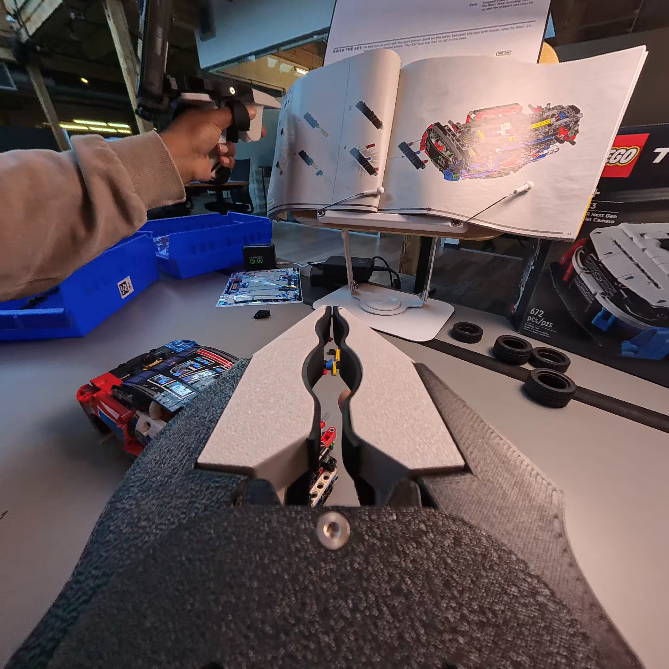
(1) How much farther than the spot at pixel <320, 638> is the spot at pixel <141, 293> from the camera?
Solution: Close to 0.536 m.
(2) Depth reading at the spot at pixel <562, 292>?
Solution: I'd say 0.379 m.
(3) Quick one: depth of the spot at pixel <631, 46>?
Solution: Roughly 2.290 m from the viewpoint.
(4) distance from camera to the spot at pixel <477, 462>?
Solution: I'd estimate 0.065 m.
